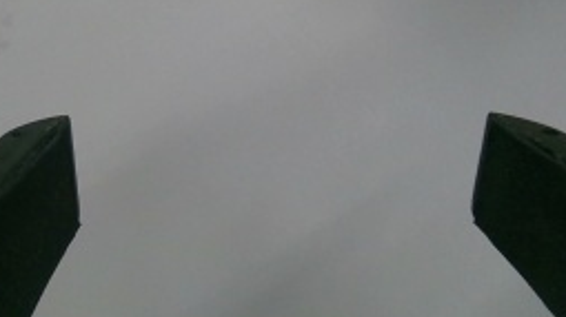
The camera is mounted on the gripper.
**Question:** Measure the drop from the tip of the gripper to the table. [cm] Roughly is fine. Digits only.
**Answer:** 6

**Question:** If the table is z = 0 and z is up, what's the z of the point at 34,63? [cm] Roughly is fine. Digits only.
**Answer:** 0

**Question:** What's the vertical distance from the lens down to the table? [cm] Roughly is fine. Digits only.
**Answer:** 15

